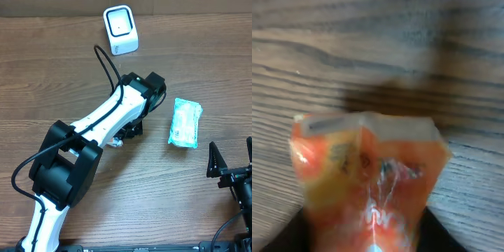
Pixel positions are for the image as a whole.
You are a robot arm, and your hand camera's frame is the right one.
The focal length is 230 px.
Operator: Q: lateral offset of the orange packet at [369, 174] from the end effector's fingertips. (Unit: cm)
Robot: 0.4 centimetres to the right
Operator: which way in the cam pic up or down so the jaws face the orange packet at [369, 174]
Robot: up
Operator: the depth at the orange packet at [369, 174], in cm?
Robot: 7.4 centimetres
